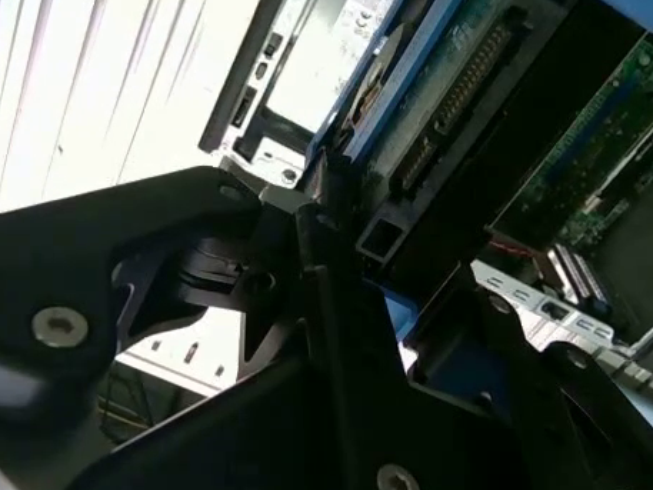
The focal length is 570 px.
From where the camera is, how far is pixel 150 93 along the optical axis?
1.665 feet

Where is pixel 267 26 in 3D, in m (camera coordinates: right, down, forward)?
(-0.031, -0.118, 0.305)

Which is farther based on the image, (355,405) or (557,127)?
(557,127)

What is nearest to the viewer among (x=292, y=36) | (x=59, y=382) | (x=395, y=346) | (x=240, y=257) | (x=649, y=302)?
(x=59, y=382)

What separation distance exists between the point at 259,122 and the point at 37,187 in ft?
1.111

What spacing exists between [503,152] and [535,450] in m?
0.062

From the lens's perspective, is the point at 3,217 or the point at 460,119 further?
the point at 460,119

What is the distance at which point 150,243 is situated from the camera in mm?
90

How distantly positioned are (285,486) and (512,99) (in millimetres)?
84

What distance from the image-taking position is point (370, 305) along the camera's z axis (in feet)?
0.312

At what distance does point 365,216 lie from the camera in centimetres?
13.3

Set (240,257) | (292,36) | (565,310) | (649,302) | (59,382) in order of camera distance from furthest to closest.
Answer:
(649,302)
(565,310)
(292,36)
(240,257)
(59,382)

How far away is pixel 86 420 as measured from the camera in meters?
0.069

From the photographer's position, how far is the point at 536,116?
11.3 centimetres

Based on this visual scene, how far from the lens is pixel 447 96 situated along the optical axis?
121mm

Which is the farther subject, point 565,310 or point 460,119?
point 565,310

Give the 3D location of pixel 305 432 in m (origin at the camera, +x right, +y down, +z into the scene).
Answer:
(-0.003, 0.024, 0.073)

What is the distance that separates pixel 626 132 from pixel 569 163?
0.200 ft

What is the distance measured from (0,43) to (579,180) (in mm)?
503

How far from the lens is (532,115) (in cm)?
11.3

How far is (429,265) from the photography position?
0.131 metres

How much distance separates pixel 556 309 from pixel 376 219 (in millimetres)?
299

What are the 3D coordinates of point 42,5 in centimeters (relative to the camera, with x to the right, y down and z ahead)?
(-23.6, -19.9, 47.4)
